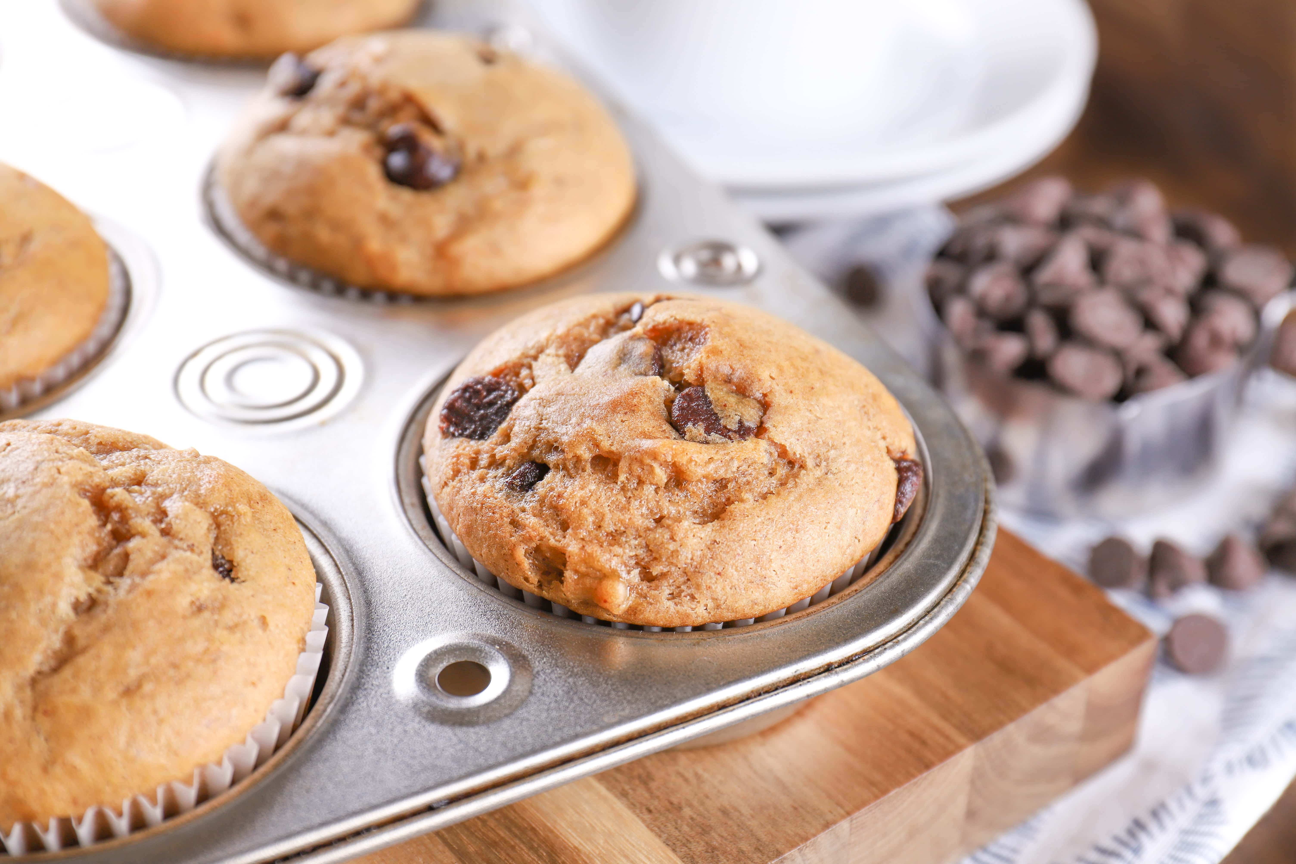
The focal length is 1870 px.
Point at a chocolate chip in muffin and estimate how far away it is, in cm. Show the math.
Pixel: (713, 415)
Opposite edges: (670, 411), (760, 420)
Apparent size = sqrt((760 - 670)**2 + (420 - 411)**2) = 90 px
Physical size ~ 1.3 cm
Distance = focal length * physical size / apparent size = 1870 * 1.3 / 90 = 27.0 cm
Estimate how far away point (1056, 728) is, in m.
0.293
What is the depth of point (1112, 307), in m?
0.349
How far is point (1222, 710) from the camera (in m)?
0.324
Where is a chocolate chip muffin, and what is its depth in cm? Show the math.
Pixel: (665, 457)
Opposite edges: (424, 446), (918, 473)
Apparent size = sqrt((918 - 424)**2 + (473 - 446)**2) = 495 px
Physical size ~ 6.9 cm
Distance = focal length * physical size / apparent size = 1870 * 6.9 / 495 = 26.1 cm
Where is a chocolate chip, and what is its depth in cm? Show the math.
Pixel: (703, 417)
Opposite edges: (670, 403), (749, 437)
Apparent size = sqrt((749 - 670)**2 + (437 - 403)**2) = 86 px
Physical size ~ 1.2 cm
Distance = focal length * physical size / apparent size = 1870 * 1.2 / 86 = 26.1 cm
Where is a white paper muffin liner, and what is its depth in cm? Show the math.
Pixel: (590, 619)
Opposite edges: (446, 545), (850, 584)
Apparent size = sqrt((850 - 446)**2 + (584 - 545)**2) = 406 px
Physical size ~ 5.8 cm
Distance = focal length * physical size / apparent size = 1870 * 5.8 / 406 = 26.7 cm
